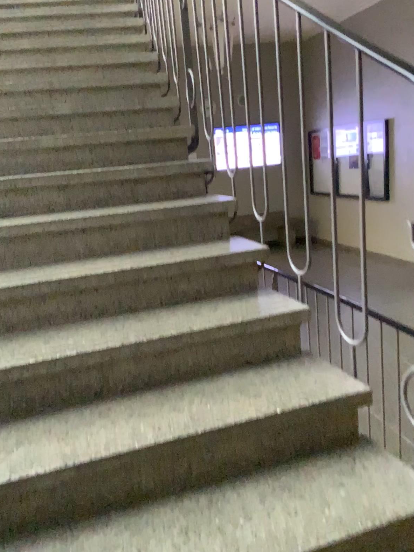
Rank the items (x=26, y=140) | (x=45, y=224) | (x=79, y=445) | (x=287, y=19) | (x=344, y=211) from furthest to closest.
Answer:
(x=26, y=140) → (x=45, y=224) → (x=287, y=19) → (x=344, y=211) → (x=79, y=445)

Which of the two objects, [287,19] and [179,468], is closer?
[179,468]

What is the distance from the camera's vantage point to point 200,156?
252cm

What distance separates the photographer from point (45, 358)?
154cm

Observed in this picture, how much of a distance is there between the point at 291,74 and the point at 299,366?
902 mm

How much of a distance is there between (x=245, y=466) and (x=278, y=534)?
237 millimetres

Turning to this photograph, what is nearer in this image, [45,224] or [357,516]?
[357,516]

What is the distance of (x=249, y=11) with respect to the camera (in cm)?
193

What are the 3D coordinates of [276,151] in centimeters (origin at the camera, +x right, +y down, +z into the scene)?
(24, -44, 196)

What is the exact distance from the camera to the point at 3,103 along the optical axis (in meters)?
3.01

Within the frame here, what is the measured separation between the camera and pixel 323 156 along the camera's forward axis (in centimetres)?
160

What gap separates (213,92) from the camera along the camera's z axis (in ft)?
7.79

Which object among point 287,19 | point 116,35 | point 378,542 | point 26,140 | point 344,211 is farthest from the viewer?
point 116,35

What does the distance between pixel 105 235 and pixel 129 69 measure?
1.70 metres

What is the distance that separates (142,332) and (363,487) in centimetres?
77

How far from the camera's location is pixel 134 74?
131 inches

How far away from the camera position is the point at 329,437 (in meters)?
1.49

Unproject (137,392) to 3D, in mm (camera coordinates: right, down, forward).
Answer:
(-205, 343, 1635)

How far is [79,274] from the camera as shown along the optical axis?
190 cm

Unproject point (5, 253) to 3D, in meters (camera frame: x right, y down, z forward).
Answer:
(-0.73, -0.08, 2.02)

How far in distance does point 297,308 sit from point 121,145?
135 cm

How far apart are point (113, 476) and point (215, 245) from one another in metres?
1.05

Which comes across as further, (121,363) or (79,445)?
(121,363)
